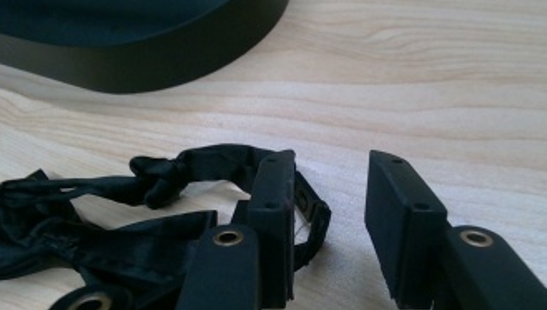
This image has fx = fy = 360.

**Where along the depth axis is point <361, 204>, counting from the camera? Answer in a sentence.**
From the look of it, point <361, 204> is 132 mm from the camera.

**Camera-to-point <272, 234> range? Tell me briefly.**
The z-distance from the camera to point <272, 234> is 74 mm.

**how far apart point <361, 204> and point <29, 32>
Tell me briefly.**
From point <361, 204> to point <29, 32> it is 226 mm.

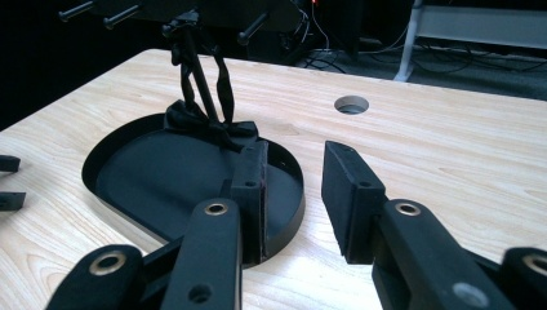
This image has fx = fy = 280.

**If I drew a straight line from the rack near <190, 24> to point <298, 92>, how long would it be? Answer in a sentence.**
Point <298, 92> lies at a distance from the rack near <190, 24> of about 266 mm.

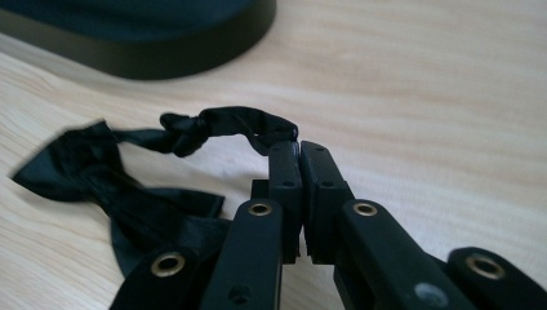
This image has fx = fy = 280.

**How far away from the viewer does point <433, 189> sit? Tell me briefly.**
The camera sees point <433, 189> at a depth of 130 mm.

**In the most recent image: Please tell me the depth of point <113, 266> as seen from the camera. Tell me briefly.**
The camera is separated from point <113, 266> by 106 mm.

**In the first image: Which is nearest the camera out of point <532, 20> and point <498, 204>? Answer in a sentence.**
Of the two, point <532, 20> and point <498, 204>, the one nearest the camera is point <498, 204>.

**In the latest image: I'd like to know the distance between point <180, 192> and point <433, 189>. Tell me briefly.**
distance from point <180, 192> to point <433, 189> is roughly 114 mm

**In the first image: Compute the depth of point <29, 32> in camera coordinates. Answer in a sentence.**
Relative to the camera, point <29, 32> sits at a depth of 232 mm.

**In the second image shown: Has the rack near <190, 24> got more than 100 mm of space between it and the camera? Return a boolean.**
true

